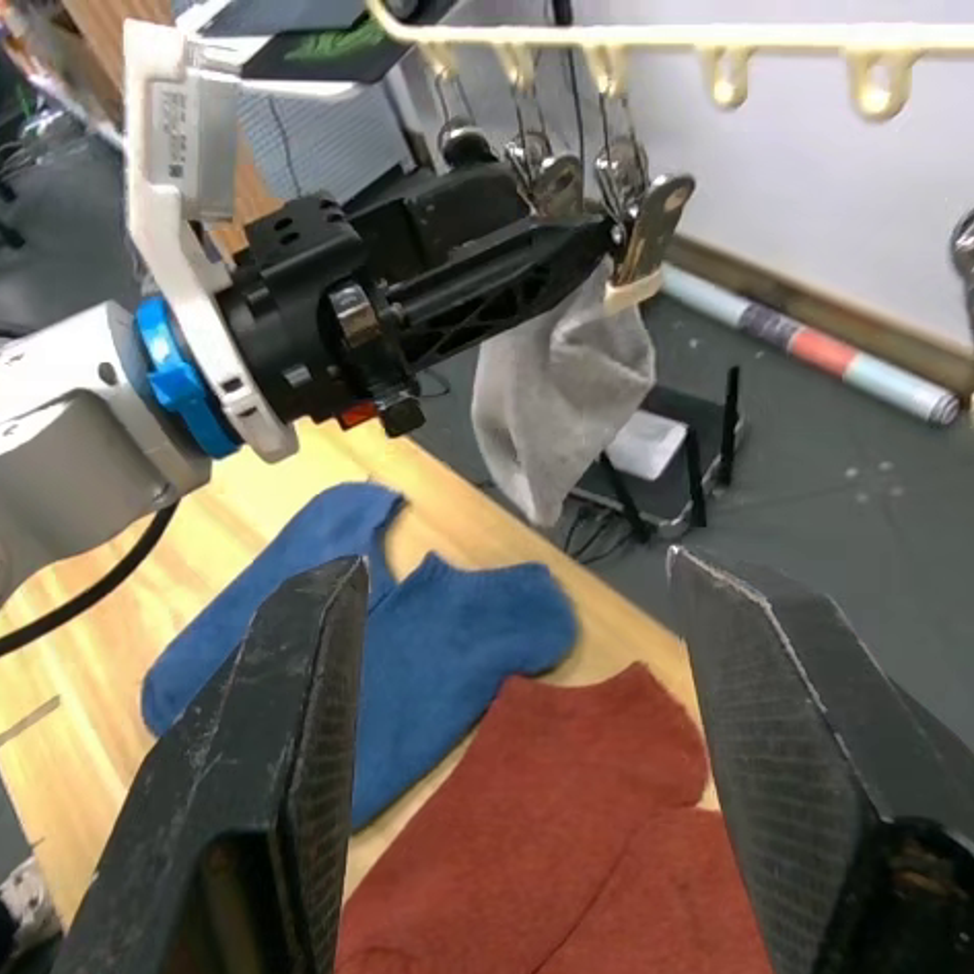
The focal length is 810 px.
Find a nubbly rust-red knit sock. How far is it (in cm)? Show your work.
Position in the image: (480, 890)
Edges: (446, 785), (583, 912)
Span in pixels = √((583 - 446)² + (912 - 785)²) = 187 px
Physical span ≈ 7.3 cm
Distance = focal length · physical span / span in pixels = 810 · 7.3 / 187 = 31.6 cm
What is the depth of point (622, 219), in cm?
22.8
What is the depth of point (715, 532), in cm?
112.8
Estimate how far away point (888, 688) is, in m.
0.066
